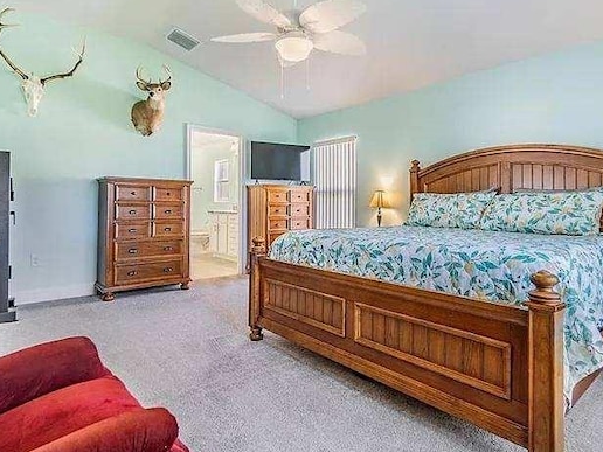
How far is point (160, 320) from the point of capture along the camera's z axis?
405 cm

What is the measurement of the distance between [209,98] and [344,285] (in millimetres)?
4412

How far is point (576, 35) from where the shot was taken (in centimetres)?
360

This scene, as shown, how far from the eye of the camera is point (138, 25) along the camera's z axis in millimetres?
4872

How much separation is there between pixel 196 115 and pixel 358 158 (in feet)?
7.93

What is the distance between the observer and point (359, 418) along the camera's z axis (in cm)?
221

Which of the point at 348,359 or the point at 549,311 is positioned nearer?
the point at 549,311

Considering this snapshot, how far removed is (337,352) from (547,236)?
5.88ft

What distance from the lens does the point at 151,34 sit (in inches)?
201

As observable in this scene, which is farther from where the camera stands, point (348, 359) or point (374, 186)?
point (374, 186)

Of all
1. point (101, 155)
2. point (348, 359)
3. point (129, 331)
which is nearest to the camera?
point (348, 359)

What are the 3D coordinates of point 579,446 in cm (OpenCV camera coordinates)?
(131, 104, 193)

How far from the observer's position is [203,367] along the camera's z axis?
115 inches

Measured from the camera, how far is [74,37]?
495cm

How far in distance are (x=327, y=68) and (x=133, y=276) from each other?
3490 mm

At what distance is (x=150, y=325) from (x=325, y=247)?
2.00 m

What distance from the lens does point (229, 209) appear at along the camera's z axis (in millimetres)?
8275

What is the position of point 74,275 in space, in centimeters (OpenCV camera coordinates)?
(-277, 60, 514)

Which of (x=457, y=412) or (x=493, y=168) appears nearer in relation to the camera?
(x=457, y=412)

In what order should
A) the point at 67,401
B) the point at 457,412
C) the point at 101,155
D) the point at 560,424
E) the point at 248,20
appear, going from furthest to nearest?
1. the point at 101,155
2. the point at 248,20
3. the point at 457,412
4. the point at 560,424
5. the point at 67,401

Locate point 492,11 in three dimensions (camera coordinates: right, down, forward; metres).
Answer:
(1.65, -1.85, 3.49)

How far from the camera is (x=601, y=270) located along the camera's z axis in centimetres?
244

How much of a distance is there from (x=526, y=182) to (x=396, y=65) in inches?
76.6
